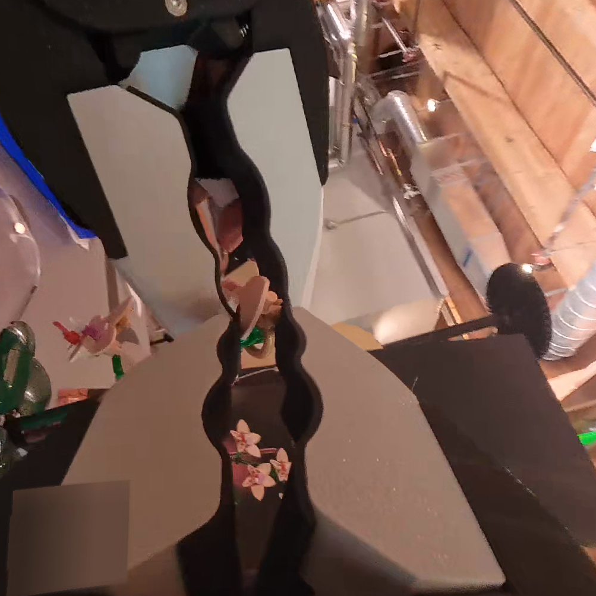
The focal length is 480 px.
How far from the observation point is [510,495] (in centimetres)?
7.4

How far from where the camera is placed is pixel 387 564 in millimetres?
62

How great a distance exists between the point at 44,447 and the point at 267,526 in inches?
14.70

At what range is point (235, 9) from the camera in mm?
138

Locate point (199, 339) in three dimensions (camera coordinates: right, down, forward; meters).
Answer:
(-0.024, 0.010, 0.110)

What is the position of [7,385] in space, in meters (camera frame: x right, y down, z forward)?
(-0.148, 0.046, 0.229)

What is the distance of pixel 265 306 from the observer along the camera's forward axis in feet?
0.499

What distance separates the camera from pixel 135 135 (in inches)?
5.04

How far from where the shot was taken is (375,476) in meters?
0.076

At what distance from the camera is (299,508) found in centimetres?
7.0

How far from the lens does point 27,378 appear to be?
24.4 centimetres

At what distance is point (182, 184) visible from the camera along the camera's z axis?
135 mm

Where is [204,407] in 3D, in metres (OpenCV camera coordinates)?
(-0.018, 0.022, 0.088)
